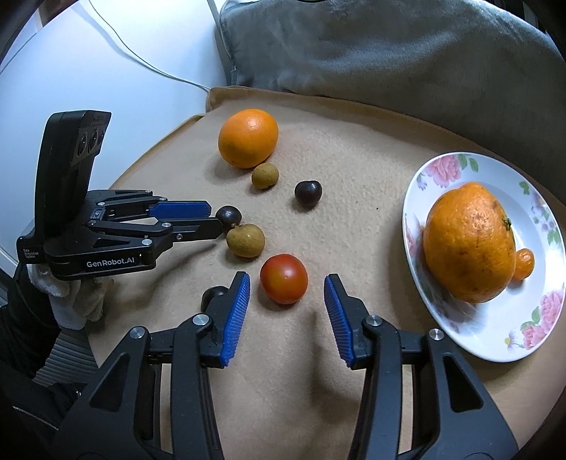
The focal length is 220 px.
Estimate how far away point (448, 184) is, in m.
0.146
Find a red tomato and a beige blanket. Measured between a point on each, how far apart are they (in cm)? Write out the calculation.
Red tomato: at (284, 278), depth ≈ 13.0 cm
Beige blanket: at (354, 219), depth ≈ 17.0 cm
Difference in the image plane ≈ 6.7 cm
Depth difference = 17.0 − 13.0 = 4.0 cm
Straight-line distance = √(difference in the image plane² + depth difference²) = √(6.7² + 4.0²) = 7.8 cm
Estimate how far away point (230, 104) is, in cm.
36.1
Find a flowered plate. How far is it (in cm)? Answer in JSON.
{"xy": [439, 166], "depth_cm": 14.7}
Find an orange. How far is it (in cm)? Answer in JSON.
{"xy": [469, 242], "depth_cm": 7.4}
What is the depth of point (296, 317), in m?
0.136
